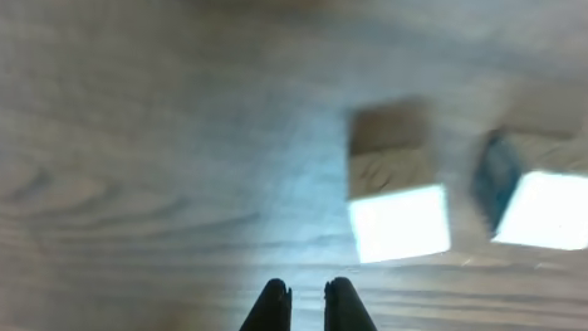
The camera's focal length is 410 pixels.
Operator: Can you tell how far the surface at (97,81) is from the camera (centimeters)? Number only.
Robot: 15.4
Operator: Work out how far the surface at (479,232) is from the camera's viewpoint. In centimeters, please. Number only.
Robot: 17.5
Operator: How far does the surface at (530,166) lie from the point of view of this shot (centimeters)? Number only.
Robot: 12.9
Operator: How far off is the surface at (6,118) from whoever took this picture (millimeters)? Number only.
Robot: 166
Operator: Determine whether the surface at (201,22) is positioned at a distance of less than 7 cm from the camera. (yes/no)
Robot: No
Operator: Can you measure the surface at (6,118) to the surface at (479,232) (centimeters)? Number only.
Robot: 20.3
